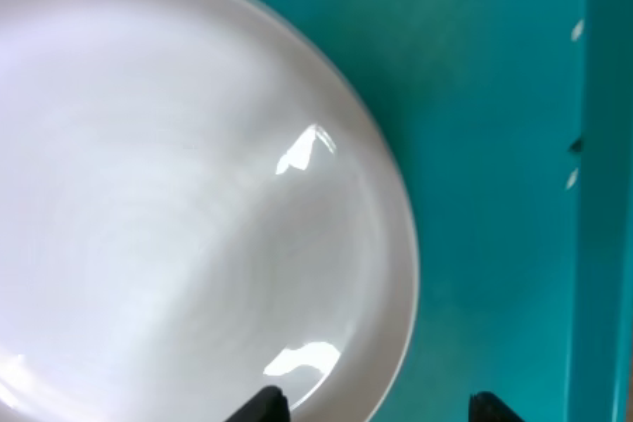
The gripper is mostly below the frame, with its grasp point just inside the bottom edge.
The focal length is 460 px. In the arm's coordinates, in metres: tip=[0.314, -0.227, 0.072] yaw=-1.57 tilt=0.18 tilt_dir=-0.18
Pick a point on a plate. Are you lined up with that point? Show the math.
Plate: pixel (173, 266)
Going straight down, the gripper lands at: (371, 285)
Gap right in the picture: about -0.070 m
Gap up in the picture: about 0.008 m
Picture right, in the arm's axes = (cos(yaw), sin(yaw)) = (cos(-1.57), sin(-1.57)) = (0.001, -1.000)
Picture up, in the arm's axes = (-sin(yaw), cos(yaw)) = (1.000, 0.001)
Move = gap right * picture right + gap up * picture up = -0.070 * (0.001, -1.000) + 0.008 * (1.000, 0.001) = (0.008, 0.070) m
New position = tip + move = (0.314, -0.227) + (0.008, 0.070) = (0.322, -0.157) m
Distance to move = sqrt(0.008^2 + 0.070^2) = 0.070 m
Lined up (within 0.02 m)? 0.070 >= 0.02, so no
